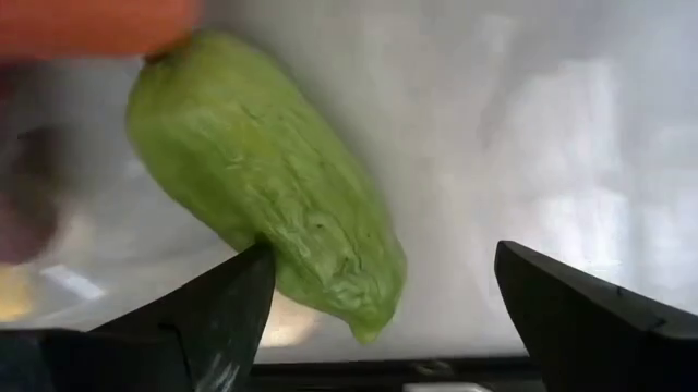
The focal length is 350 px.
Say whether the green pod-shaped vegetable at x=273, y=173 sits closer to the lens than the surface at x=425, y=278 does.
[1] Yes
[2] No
[1] Yes
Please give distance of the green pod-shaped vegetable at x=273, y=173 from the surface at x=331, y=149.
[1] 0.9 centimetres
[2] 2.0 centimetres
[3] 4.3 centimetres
[2] 2.0 centimetres
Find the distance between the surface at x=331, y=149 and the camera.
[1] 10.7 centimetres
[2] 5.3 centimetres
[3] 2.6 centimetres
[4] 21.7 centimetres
[1] 10.7 centimetres
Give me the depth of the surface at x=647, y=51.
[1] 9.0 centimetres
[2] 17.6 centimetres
[1] 9.0 centimetres
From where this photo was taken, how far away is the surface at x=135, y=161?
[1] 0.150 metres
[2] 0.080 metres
[1] 0.150 metres
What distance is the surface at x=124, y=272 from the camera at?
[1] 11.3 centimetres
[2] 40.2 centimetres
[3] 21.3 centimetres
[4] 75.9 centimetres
[3] 21.3 centimetres
